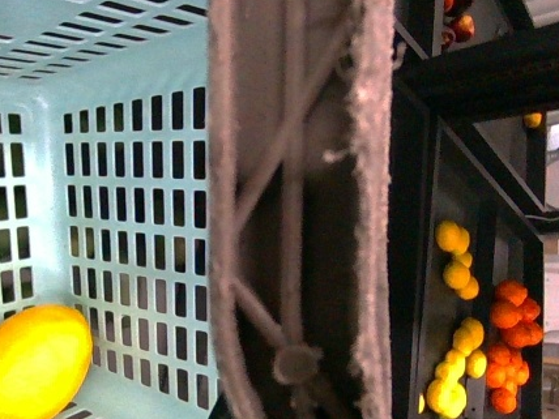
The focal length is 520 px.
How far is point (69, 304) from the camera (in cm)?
36.2
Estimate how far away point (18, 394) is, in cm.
29.7
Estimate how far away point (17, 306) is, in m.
0.336
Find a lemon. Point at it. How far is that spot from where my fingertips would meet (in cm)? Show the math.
Where the fingertips would meet: pixel (277, 348), depth: about 10.2 cm
Lemon: pixel (26, 368), depth: about 30.0 cm
Forward = object depth - fingertip depth = 30.0 - 10.2 = 19.8 cm
Right of the fingertips: about -12.4 cm
Down from the fingertips: about 4.8 cm
Straight-line distance = sqrt(forward^2 + right^2 + down^2) = sqrt(19.8^2 + (-12.4)^2 + 4.8^2) = 23.9 cm
